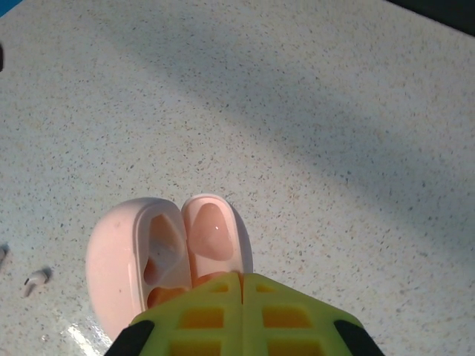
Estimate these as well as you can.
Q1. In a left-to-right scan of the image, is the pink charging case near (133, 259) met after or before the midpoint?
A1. Before.

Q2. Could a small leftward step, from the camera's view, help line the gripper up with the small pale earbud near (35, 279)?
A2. Yes.

